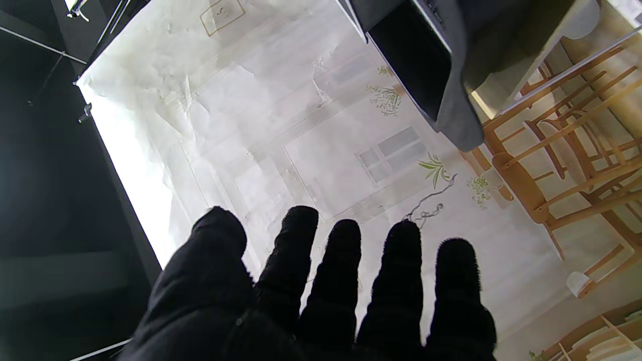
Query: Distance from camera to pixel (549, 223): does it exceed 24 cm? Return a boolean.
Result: True
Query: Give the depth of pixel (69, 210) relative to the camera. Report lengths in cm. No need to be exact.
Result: The camera is 253 cm from pixel (69, 210).
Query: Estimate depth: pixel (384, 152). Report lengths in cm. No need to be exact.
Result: It's 65 cm away.
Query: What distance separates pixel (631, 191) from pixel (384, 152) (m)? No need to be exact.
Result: I get 0.52 m.
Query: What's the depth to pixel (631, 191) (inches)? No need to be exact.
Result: That's 22 in.
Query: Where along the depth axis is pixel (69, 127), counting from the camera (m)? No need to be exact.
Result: Somewhere near 2.63 m.
